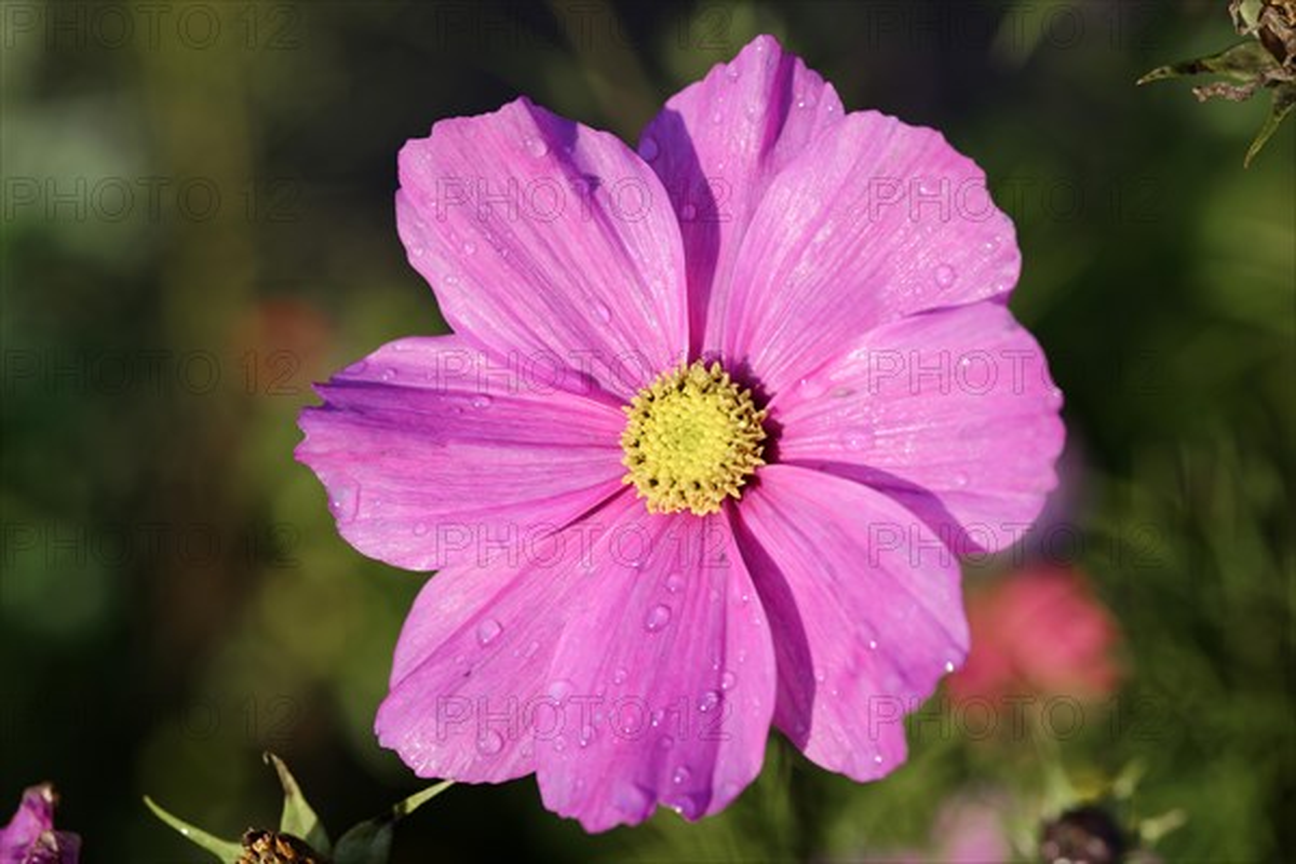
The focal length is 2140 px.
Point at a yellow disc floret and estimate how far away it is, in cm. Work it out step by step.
Pixel: (692, 439)
Edges: (657, 510), (724, 372)
Size in pixels = √((724 - 657)² + (510 - 372)²) = 153 px
Real size ≈ 1.6 cm
Depth = focal length × real size / size in pixels = 2140 × 1.6 / 153 = 22.4 cm
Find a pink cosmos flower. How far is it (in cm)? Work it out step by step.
Pixel: (687, 439)
Edges: (487, 776), (882, 115)
Size in pixels = √((882 - 487)² + (776 - 115)²) = 770 px
Real size ≈ 7.9 cm
Depth = focal length × real size / size in pixels = 2140 × 7.9 / 770 = 22.0 cm
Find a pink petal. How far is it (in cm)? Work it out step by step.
Pixel: (456, 454)
Edges: (297, 450), (616, 459)
Size in pixels = √((616 - 297)² + (459 - 450)²) = 319 px
Real size ≈ 3.3 cm
Depth = focal length × real size / size in pixels = 2140 × 3.3 / 319 = 22.1 cm
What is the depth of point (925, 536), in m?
0.20
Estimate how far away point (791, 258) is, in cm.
21.8
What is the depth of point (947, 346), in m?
0.20
